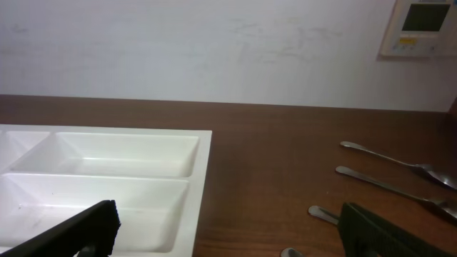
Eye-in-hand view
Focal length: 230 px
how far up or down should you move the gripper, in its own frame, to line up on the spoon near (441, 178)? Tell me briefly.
You'd move 0.158 metres down.
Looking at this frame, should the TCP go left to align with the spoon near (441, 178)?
no
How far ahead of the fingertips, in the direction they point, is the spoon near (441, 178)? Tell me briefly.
0.234 metres more.
